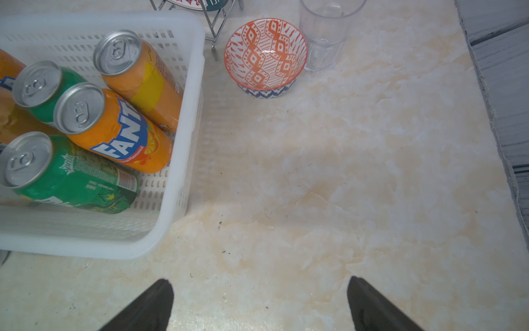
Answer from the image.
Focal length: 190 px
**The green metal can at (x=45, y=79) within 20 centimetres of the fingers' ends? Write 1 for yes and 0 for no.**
0

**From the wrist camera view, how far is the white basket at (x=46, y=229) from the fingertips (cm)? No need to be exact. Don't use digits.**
Twenty-three centimetres

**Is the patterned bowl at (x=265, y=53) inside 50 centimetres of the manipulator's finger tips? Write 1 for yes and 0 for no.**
1

